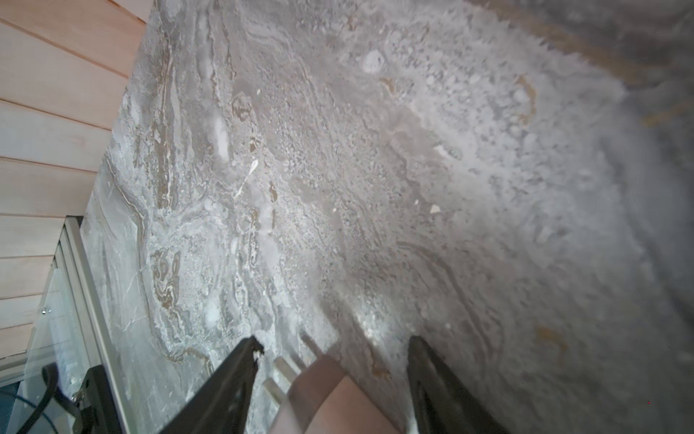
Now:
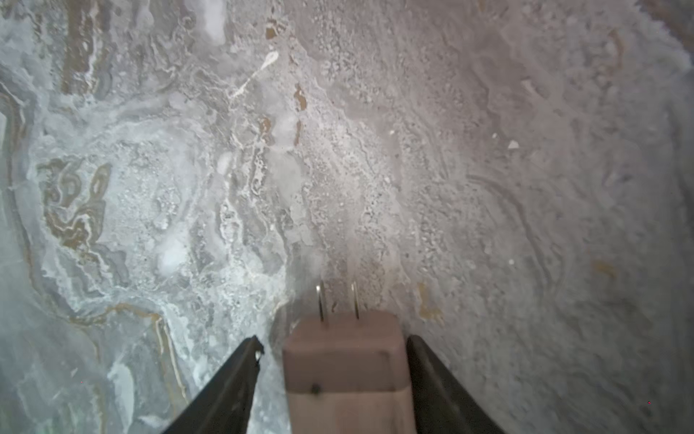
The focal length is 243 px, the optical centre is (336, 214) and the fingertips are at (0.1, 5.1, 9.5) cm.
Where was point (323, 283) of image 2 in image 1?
[299, 339]
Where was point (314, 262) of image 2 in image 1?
[292, 321]
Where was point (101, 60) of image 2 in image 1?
[173, 184]
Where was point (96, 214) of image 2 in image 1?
[175, 285]
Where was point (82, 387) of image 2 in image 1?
[174, 405]
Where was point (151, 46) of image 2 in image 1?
[194, 170]
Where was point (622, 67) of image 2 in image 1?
[537, 112]
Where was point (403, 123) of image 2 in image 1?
[342, 201]
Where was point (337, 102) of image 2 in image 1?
[296, 191]
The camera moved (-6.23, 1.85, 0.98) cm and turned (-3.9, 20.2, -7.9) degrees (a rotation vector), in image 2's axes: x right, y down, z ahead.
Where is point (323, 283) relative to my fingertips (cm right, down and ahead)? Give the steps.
Match in image 1: (299, 339)
Lens distortion: small
Corrected for the turn = (299, 339) rotated by (3.9, -20.2, 7.9) degrees = (187, 321)
Disparity in x = 187 - 323 = -136 px
Pixels from centre = 187 - 336 = -149 px
Depth = (focal length * move right - pixels from centre * move ahead) / disparity = (243 * (-6.23) - (-149) * 0.98) / (-136) = (-1513.89 - (-146.02)) / (-136) = -1367.87 / (-136) = 10.1 cm
Right of the camera ≈ -0.5 cm
Down from the camera ≈ 2.6 cm
Offset = (right, down, depth) - fingertips = (-0.5, 2.6, 10.1) - (0.1, 5.1, 9.5) = (-0.6, -2.5, 0.6) cm
Would closing now pinch that exact spot? no
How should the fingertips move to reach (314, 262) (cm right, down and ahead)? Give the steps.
Match in image 1: (292, 321)
Lens distortion: small
Corrected for the turn = (292, 321) rotated by (3.9, -20.2, 7.9) degrees = (180, 302)
Disparity in x = 180 - 314 = -134 px
Pixels from centre = 180 - 336 = -156 px
Depth = (focal length * move right - pixels from centre * move ahead) / disparity = (243 * (-6.23) - (-156) * 0.98) / (-134) = (-1513.89 - (-152.88)) / (-134) = -1361.01 / (-134) = 10.2 cm
Right of the camera ≈ -0.9 cm
Down from the camera ≈ 1.8 cm
Offset = (right, down, depth) - fingertips = (-0.9, 1.8, 10.2) - (0.1, 5.1, 9.5) = (-1.0, -3.3, 0.7) cm
Would closing now pinch that exact spot? no
